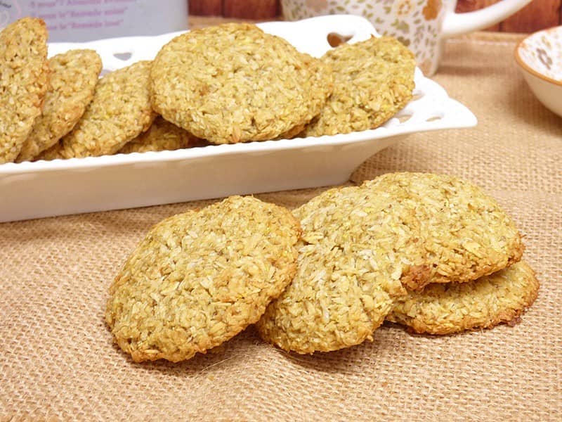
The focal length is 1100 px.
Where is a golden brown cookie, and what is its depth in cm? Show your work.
Pixel: (202, 278)
Opposite edges: (115, 338), (292, 216)
Apparent span = sqrt((292 - 115)^2 + (338 - 216)^2) = 215 px
Physical span: about 7.7 cm
Distance = focal length * physical span / apparent span = 1100 * 7.7 / 215 = 39.4 cm
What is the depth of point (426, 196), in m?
0.414
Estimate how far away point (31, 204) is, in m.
0.473
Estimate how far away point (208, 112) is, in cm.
44.8
